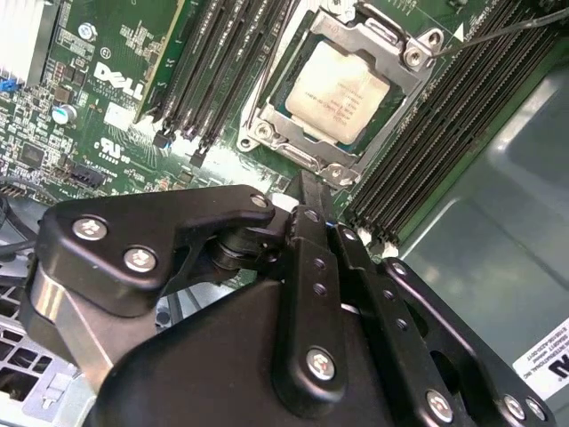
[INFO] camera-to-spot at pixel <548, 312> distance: 13.2 cm
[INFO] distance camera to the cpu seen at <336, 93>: 18.0 cm
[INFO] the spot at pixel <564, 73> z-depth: 18.0 cm
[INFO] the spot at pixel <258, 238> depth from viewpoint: 11.3 cm
